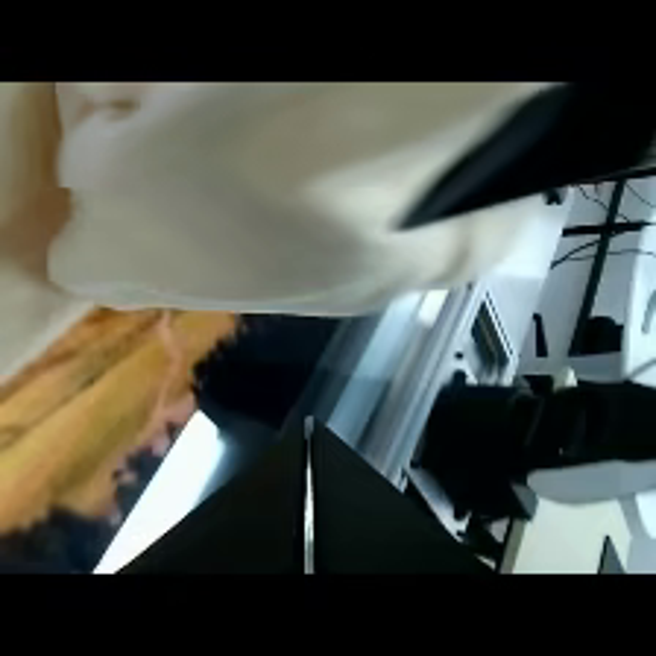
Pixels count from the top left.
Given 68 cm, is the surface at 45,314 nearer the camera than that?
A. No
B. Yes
B.
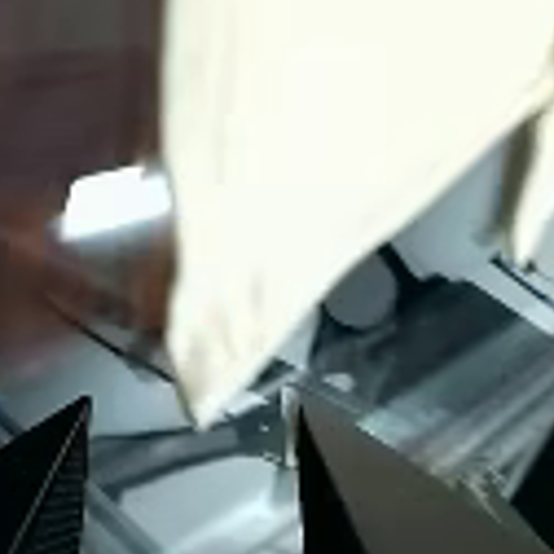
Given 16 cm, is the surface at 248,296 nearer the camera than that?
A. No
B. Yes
A.
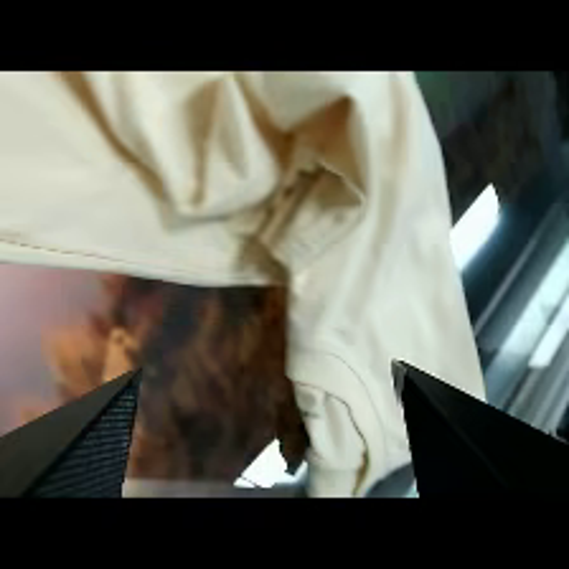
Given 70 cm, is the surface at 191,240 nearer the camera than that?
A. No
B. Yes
B.
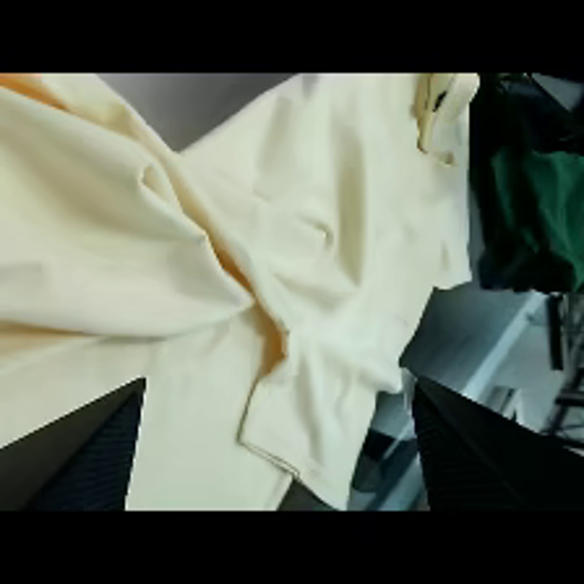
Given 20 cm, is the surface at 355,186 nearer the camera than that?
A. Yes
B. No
B.
